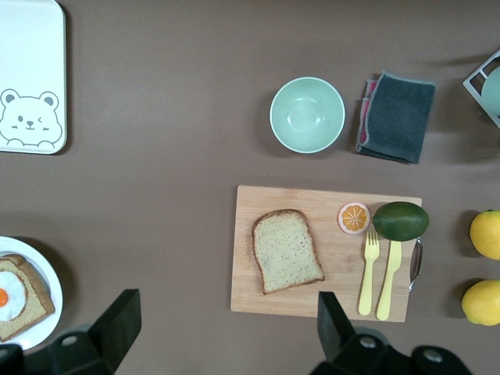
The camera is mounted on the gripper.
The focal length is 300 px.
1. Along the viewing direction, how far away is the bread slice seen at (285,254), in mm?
531 millimeters
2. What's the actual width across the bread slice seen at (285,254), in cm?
10.8 centimeters
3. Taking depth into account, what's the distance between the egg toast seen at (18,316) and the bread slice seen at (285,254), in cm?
49.7 centimeters
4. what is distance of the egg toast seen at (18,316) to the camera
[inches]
21.4 inches
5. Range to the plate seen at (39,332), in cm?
56.9 centimeters
